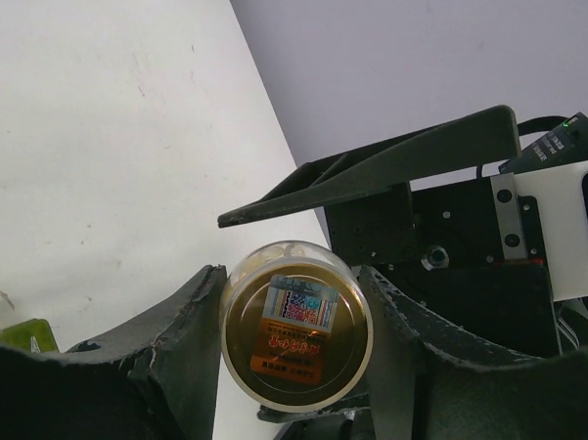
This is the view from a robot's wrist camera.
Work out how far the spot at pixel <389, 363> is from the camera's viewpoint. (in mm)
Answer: 98
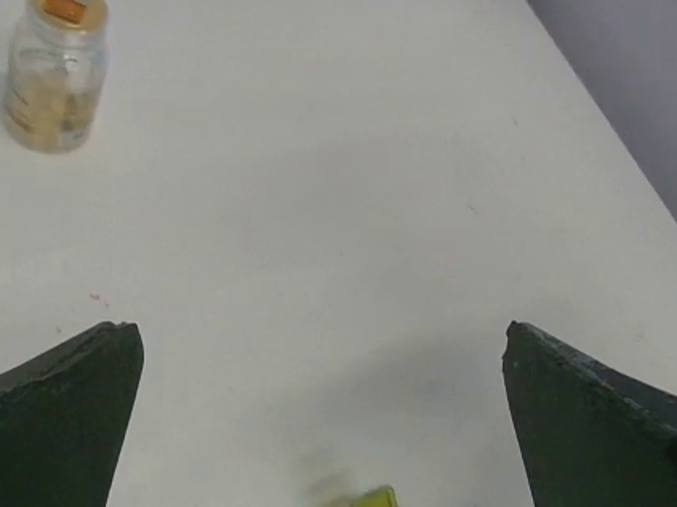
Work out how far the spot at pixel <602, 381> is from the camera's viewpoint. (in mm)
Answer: 103
